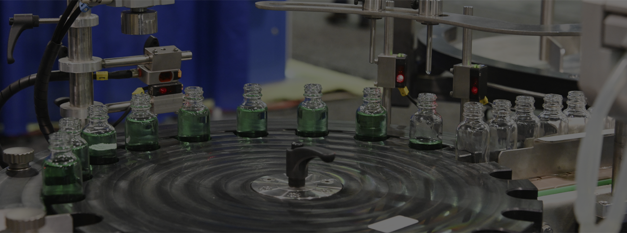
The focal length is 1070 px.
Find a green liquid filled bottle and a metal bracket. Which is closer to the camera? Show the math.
Green liquid filled bottle: pixel (61, 173), depth ~ 111.4 cm
Metal bracket: pixel (551, 156), depth ~ 130.9 cm
Compare the depths: 111.4 < 130.9
Closer: green liquid filled bottle
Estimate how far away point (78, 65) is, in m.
1.382
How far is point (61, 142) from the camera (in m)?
1.104
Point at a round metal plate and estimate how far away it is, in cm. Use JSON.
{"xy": [296, 193], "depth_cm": 115.4}
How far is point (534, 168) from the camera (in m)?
1.305
